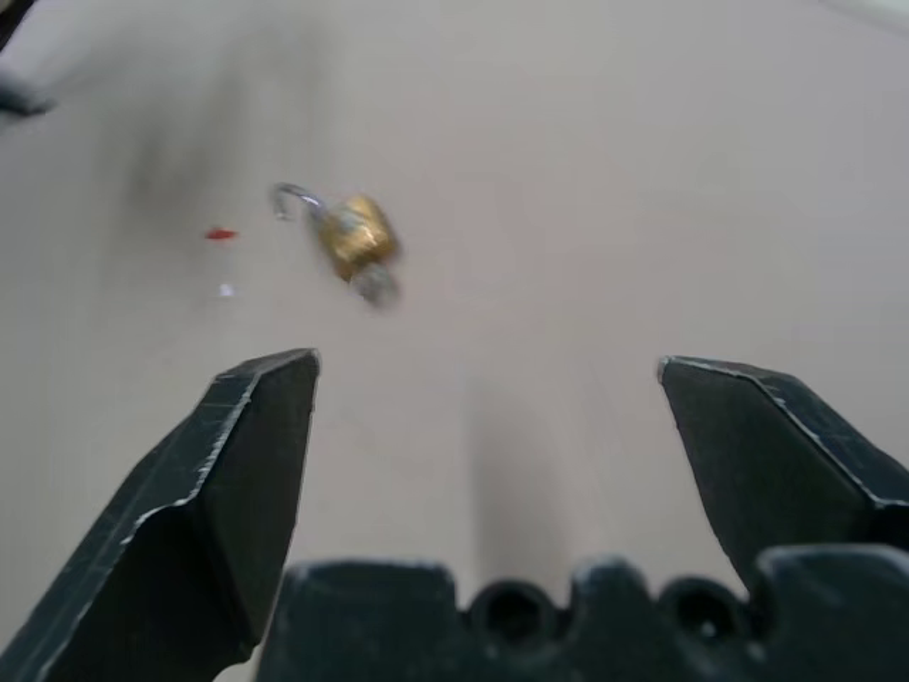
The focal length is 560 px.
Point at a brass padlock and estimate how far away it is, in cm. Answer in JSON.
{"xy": [358, 240], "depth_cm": 20.0}
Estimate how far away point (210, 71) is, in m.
0.285
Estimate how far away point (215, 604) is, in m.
0.064
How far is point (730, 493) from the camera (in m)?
0.080
